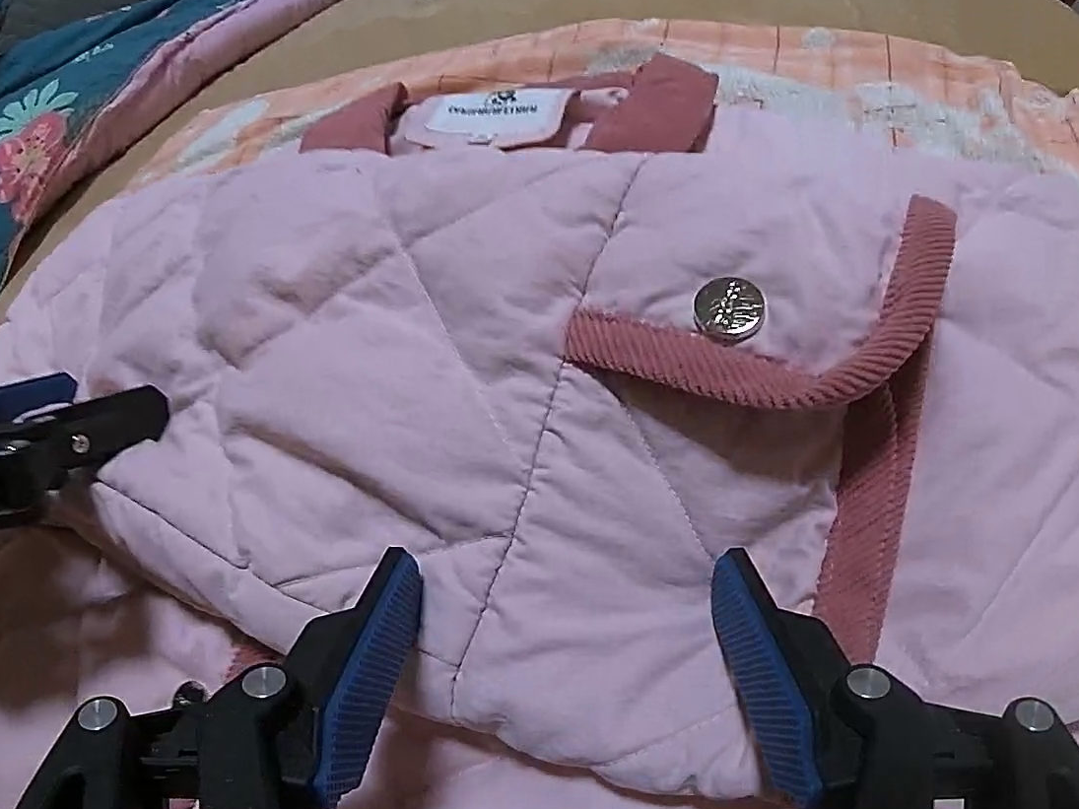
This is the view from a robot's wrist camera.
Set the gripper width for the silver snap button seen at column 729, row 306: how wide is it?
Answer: 0.015m.
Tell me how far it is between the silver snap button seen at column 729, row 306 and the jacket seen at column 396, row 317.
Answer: 0.077m.
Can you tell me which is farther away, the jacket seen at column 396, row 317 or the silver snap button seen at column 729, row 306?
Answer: The jacket.
